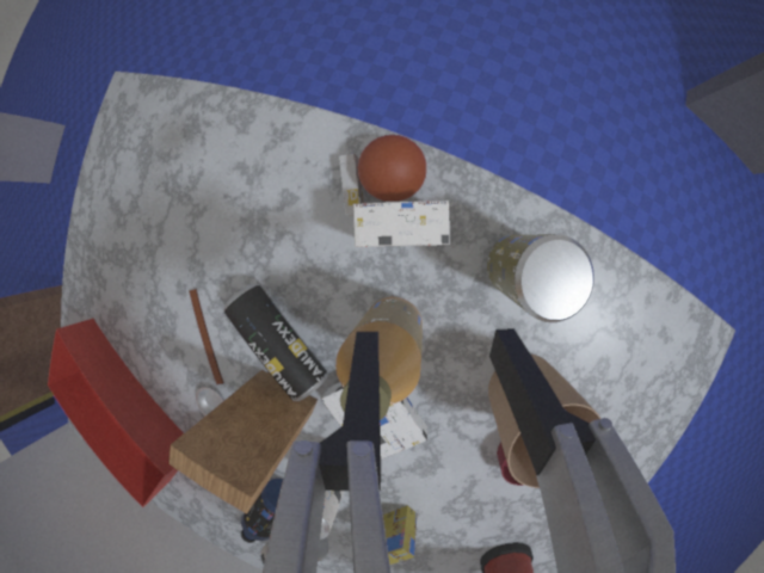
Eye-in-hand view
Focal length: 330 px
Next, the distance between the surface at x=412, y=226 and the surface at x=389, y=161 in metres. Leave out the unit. 0.065
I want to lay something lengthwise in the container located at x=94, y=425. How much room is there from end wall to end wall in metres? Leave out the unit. 0.295
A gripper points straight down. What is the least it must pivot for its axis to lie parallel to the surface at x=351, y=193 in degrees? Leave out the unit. 88
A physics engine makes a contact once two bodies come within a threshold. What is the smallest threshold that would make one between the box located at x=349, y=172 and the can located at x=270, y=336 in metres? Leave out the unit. 0.125
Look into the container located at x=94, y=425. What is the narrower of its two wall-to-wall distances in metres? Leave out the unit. 0.164
